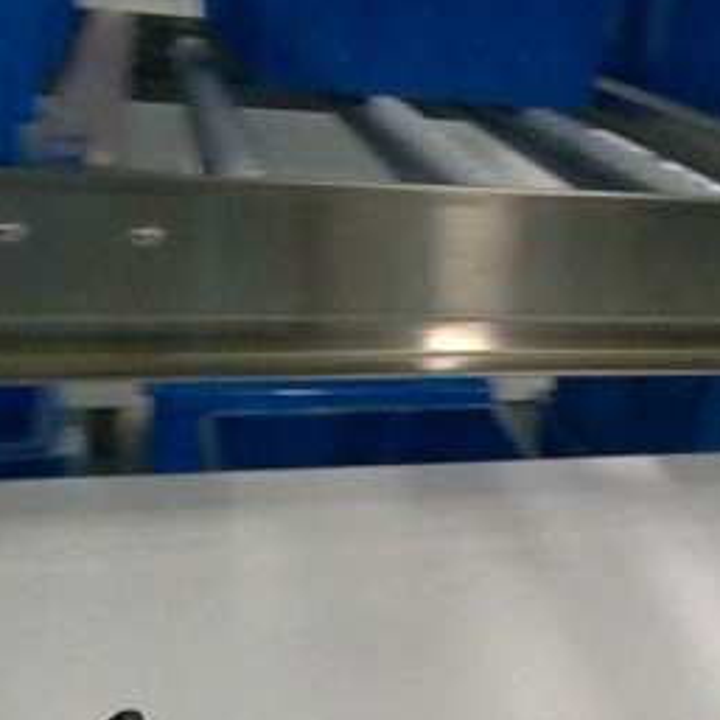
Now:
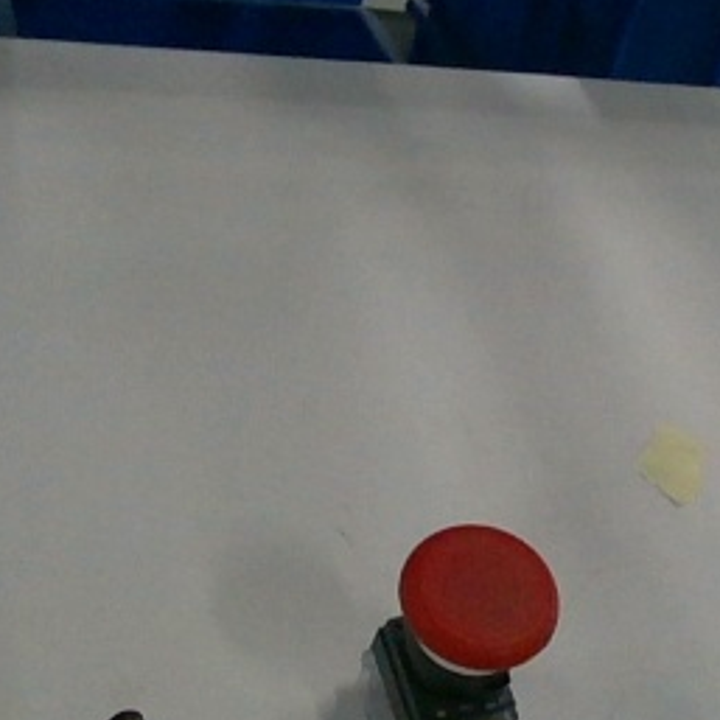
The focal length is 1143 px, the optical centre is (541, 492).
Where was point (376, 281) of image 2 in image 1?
[497, 626]
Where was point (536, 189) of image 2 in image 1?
[623, 544]
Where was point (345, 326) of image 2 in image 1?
[473, 662]
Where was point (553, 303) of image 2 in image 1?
[638, 633]
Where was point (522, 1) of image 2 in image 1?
[622, 390]
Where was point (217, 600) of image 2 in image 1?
out of view
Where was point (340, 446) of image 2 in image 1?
out of view
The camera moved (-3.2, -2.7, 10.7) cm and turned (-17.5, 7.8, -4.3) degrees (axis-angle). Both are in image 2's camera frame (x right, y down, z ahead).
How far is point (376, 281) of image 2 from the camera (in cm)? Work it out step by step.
In image 1: (497, 626)
Lens distortion: small
With the camera's turn undone = (497, 626) rotated by (17.5, -7.8, 4.3) degrees = (340, 263)
Disparity in x = 340 - 376 = -36 px
Pixels from centre = 340 - 541 = -201 px
Depth = (focal length * move right - pixels from centre * move ahead) / disparity = (1143 * (-3.2) - (-201) * 10.7) / (-36) = (-3657.6 - (-2150.7)) / (-36) = -1506.9 / (-36) = 41.9 cm
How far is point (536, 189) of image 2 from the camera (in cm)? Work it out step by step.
In image 1: (623, 544)
Lens distortion: small
With the camera's turn undone = (623, 544) rotated by (17.5, -7.8, 4.3) degrees = (475, 188)
Disparity in x = 475 - 536 = -61 px
Pixels from centre = 475 - 541 = -66 px
Depth = (focal length * move right - pixels from centre * move ahead) / disparity = (1143 * (-3.2) - (-66) * 10.7) / (-61) = (-3657.6 - (-706.2)) / (-61) = -2951.4 / (-61) = 48.4 cm
